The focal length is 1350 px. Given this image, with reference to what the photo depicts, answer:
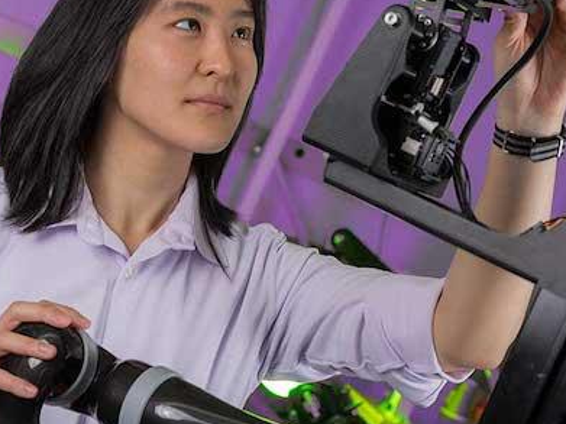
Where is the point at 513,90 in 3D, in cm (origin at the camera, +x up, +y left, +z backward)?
(10, -19, -115)

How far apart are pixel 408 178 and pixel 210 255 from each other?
0.58m

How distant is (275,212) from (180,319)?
13.3 feet

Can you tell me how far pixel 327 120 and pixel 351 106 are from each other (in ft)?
0.06

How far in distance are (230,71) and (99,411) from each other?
51 cm

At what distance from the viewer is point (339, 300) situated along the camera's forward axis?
4.99 feet

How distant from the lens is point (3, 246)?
1.43 m

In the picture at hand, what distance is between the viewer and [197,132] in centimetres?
141

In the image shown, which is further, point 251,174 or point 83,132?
point 251,174

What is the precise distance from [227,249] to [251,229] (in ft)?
0.36

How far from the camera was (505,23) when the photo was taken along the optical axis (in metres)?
1.13

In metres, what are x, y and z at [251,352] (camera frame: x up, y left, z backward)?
(-0.16, 0.04, -1.55)

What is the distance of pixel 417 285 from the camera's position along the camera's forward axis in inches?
56.2

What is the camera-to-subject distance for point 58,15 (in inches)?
60.7

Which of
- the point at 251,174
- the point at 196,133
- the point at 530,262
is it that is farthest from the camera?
the point at 251,174

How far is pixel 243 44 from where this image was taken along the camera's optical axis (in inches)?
59.6

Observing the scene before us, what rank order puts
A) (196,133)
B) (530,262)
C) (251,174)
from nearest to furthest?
(530,262) < (196,133) < (251,174)

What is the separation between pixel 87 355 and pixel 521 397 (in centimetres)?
33

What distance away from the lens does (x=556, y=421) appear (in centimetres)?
88

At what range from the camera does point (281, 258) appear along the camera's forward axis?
1615mm

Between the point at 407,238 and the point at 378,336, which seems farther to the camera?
the point at 407,238

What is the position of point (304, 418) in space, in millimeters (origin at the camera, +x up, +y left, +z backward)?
(-499, -51, -3287)

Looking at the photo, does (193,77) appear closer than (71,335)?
No
